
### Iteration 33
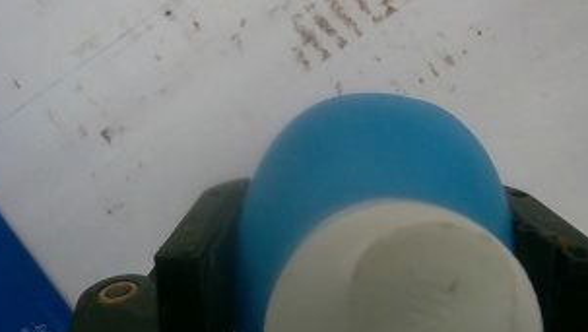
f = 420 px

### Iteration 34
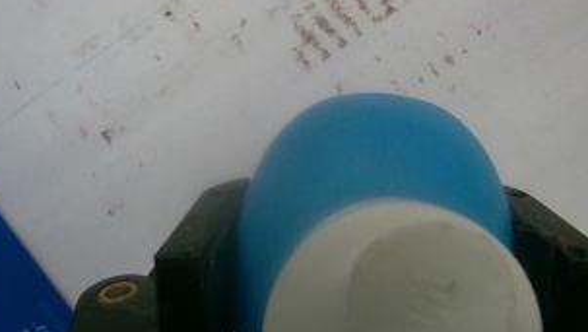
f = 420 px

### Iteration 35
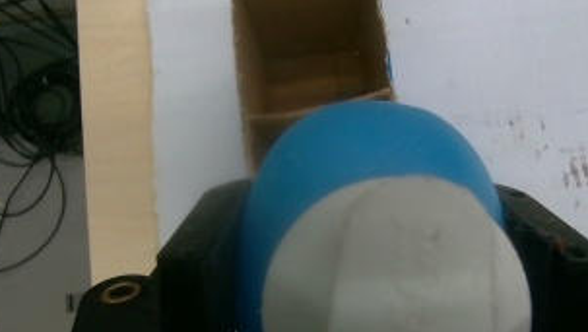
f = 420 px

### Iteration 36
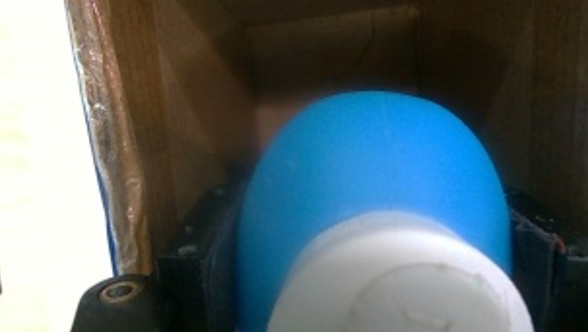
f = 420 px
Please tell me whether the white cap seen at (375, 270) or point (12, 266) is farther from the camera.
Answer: Point (12, 266) is the farther one.
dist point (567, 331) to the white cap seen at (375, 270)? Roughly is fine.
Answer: 0.04 m
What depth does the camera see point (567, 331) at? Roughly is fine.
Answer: The depth is 0.07 m.
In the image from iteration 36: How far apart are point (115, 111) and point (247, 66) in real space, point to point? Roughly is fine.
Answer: Just about 0.15 m.
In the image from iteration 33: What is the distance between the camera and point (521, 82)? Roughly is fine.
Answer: Point (521, 82) sits about 0.23 m away.
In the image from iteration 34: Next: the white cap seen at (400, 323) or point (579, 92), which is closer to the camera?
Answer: The white cap seen at (400, 323) is in front.
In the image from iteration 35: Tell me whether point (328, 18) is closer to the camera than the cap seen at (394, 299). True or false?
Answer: False
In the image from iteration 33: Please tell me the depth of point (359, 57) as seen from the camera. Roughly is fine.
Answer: Somewhere near 0.23 m.
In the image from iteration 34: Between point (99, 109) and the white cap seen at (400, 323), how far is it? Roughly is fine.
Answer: Straight line: 0.23 m.
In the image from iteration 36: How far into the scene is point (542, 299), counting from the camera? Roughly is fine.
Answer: About 0.07 m from the camera.
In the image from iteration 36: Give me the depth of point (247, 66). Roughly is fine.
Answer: It's 0.22 m away.
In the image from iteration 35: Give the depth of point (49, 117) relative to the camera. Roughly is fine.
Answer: That's 1.18 m.
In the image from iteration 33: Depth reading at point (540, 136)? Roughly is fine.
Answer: The depth is 0.23 m.
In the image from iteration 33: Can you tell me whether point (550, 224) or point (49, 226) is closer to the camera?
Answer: Point (550, 224) is closer to the camera.
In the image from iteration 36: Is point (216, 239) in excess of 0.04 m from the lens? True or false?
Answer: True
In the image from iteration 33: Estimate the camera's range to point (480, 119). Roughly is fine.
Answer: It's about 0.23 m away.
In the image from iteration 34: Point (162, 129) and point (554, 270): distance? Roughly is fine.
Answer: The distance is about 0.21 m.
